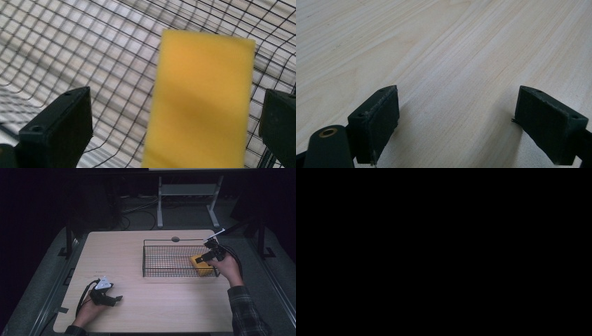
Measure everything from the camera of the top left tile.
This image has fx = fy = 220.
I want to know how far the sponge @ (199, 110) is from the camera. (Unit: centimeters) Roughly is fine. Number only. 15
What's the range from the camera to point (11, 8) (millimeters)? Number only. 223
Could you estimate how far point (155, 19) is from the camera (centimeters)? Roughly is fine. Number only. 20
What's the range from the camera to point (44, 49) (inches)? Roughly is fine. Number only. 8
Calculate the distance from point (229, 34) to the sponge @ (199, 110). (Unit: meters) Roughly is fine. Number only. 0.09
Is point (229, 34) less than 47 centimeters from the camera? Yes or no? yes
